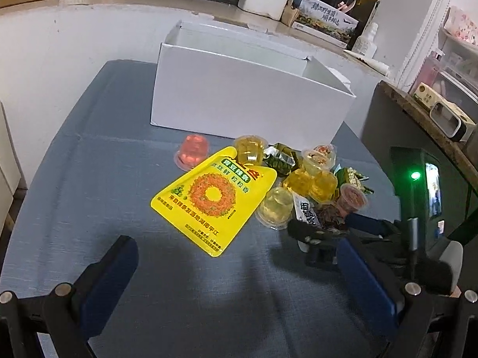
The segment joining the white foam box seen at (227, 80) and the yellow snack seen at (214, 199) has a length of 5.8 inches.
